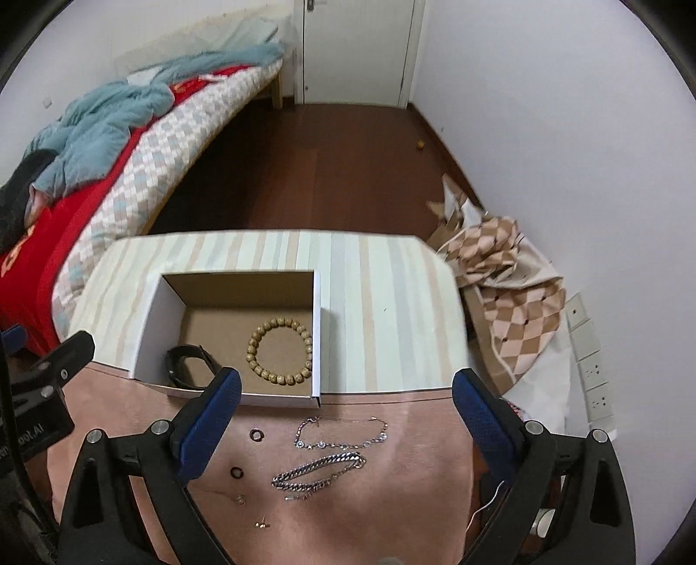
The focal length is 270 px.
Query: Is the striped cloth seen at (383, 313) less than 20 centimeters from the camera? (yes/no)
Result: no
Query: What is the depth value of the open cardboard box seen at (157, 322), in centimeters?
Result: roughly 22.6 centimeters
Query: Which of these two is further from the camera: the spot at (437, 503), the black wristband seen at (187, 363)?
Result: the black wristband seen at (187, 363)
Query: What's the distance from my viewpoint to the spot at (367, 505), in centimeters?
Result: roughly 19.8 centimeters
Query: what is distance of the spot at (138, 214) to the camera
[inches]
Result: roughly 16.5 inches
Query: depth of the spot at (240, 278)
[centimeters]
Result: roughly 25.3 centimeters
